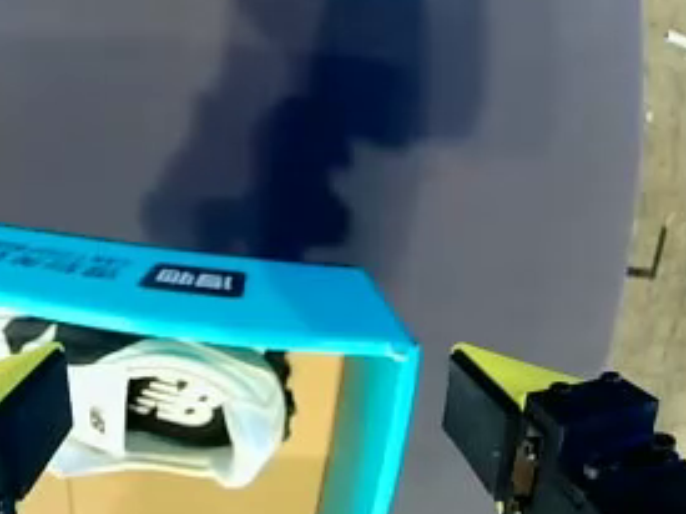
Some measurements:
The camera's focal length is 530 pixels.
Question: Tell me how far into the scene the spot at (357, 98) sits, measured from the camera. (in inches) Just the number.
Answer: 13.8

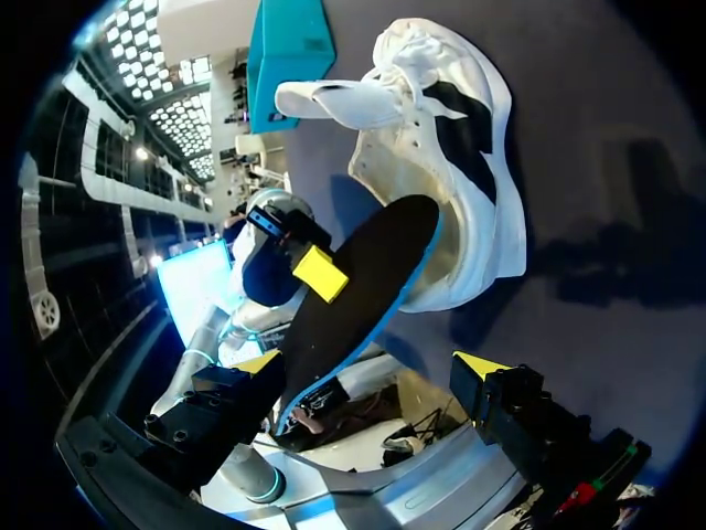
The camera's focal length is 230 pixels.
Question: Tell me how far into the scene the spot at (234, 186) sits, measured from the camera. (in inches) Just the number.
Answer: 221.1

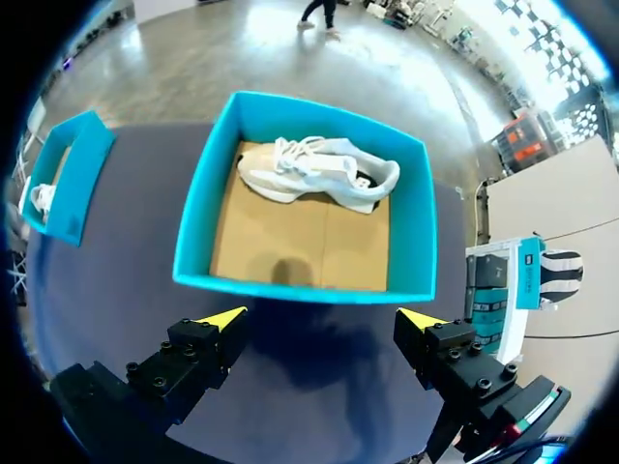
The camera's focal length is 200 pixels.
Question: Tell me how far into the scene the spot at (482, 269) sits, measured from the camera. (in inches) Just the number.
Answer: 40.7

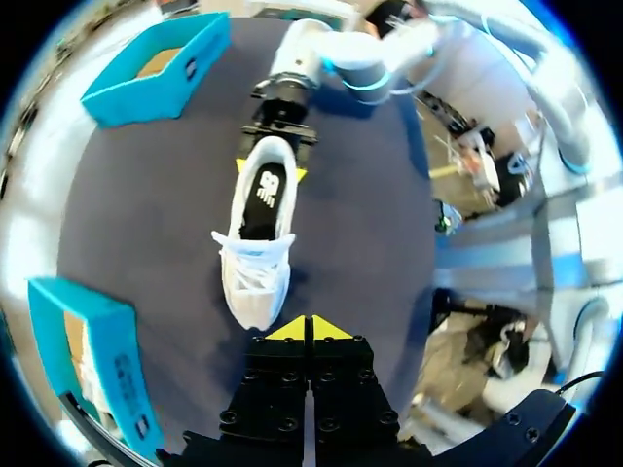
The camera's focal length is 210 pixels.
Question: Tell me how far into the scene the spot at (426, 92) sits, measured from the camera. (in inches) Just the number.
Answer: 65.7

